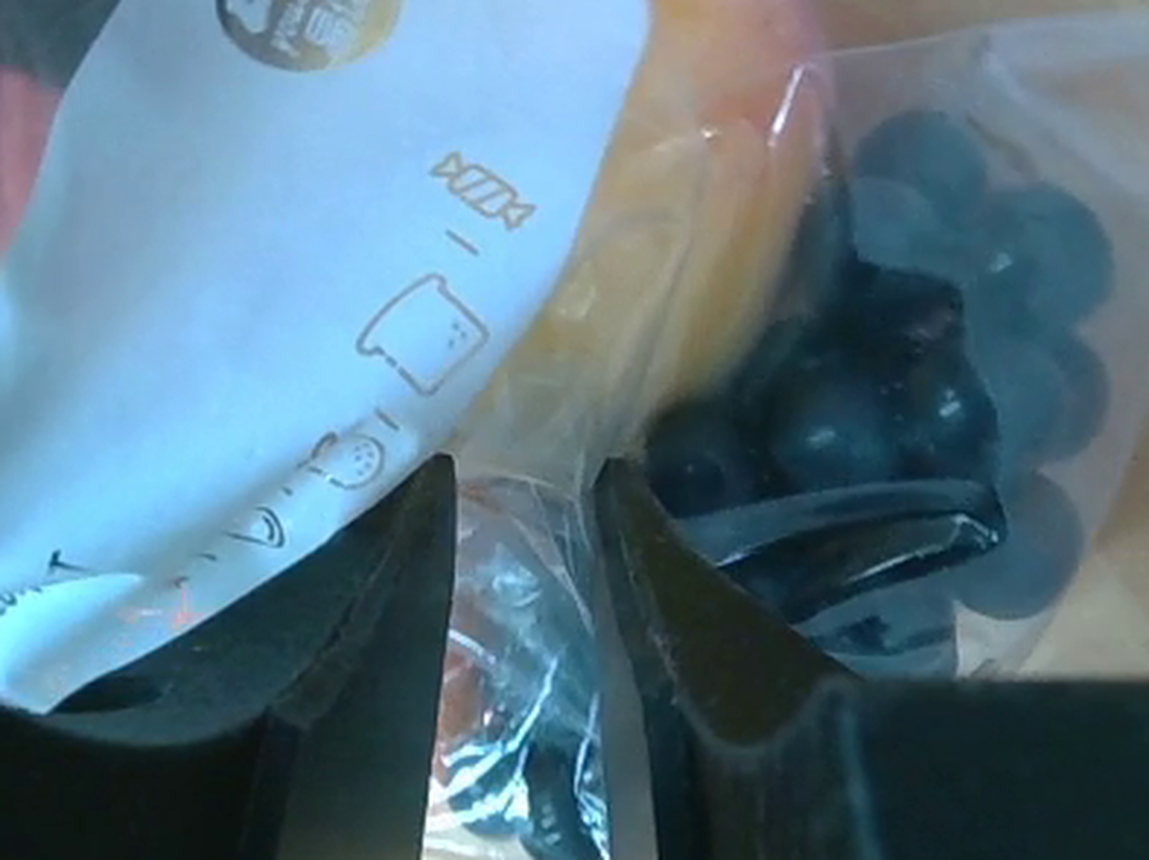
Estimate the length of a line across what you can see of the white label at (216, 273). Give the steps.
Physical size ≈ 4.9 cm
Edge pixels: (45, 167), (454, 421)
Size in pixels = √((454 - 45)² + (421 - 167)²) = 481 px
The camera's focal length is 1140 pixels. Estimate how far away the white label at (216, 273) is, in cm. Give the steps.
Distance from the camera = focal length · physical size / size in pixels = 1140 · 4.9 / 481 = 11.6 cm
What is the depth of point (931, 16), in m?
0.170
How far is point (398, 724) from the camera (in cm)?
10.6
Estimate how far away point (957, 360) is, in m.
0.144
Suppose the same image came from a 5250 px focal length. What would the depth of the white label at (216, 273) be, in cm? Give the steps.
Distance from the camera = focal length · physical size / size in pixels = 5250 · 4.9 / 481 = 53.5 cm
